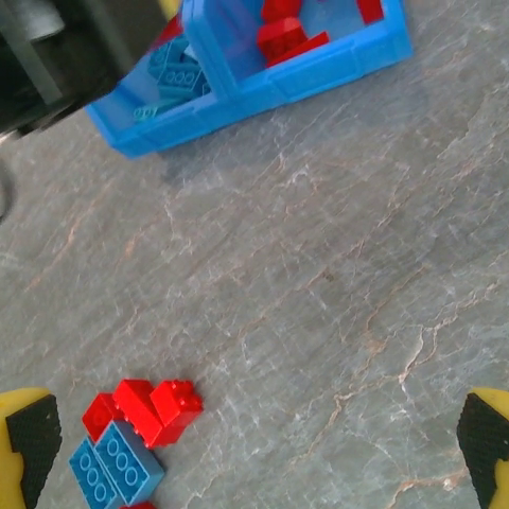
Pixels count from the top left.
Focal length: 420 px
Operator: Measured horizontally, which side edge of the photo is a longer distance from the on-edge light blue lego located at (100, 493): right or left?
Robot: Right.
Operator: Of two statements, 'the red lego located at (102, 410) is left of the centre' and 'the red lego located at (102, 410) is right of the centre', which is true, the second or the first?
Robot: The first.
Operator: Suppose the picture were reflected as in a mirror. Where would the gripper sit relative to the on-edge light blue lego located at (100, 493), right or left?
Robot: Left.
